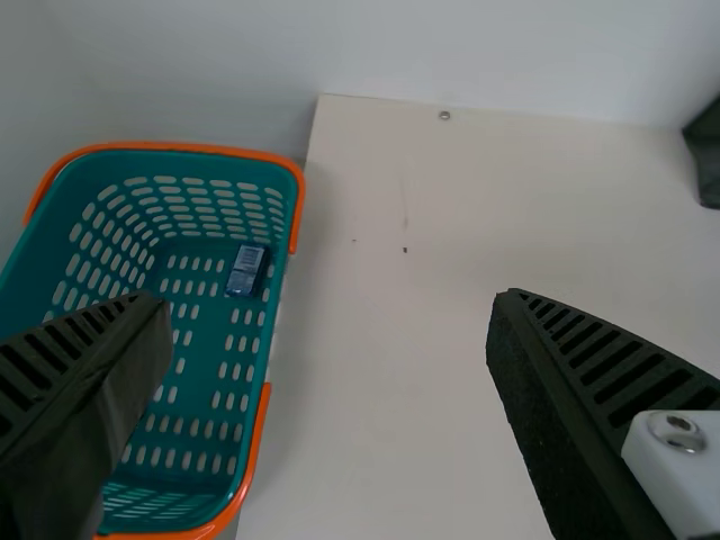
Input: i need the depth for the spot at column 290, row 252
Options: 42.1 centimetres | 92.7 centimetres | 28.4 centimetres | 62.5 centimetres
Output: 42.1 centimetres
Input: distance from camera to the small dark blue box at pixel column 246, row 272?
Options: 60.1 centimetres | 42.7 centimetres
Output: 60.1 centimetres
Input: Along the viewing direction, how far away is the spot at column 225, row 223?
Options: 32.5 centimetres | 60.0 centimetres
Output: 60.0 centimetres
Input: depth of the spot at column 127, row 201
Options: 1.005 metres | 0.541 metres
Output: 0.541 metres
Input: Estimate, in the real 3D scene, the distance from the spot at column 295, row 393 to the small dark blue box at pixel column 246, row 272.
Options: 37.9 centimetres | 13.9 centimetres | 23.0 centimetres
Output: 23.0 centimetres
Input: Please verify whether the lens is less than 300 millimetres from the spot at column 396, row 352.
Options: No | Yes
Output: No
